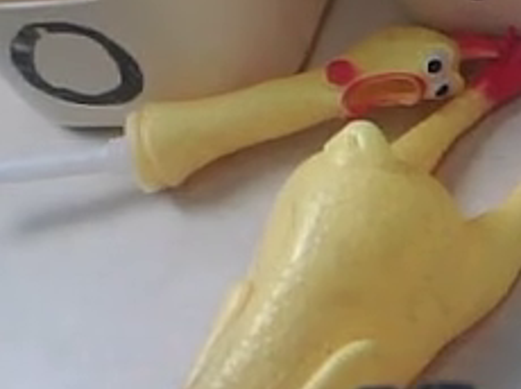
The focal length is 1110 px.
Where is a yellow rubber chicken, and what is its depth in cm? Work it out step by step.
Location: (374, 272)
Endpoints: (315, 155), (471, 325)
Apparent size = √((471 - 315)² + (325 - 155)²) = 231 px
True size ≈ 8.1 cm
Depth = focal length · true size / apparent size = 1110 · 8.1 / 231 = 38.9 cm
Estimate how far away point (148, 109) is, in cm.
48.7
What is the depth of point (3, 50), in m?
0.50
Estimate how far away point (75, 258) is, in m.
0.50
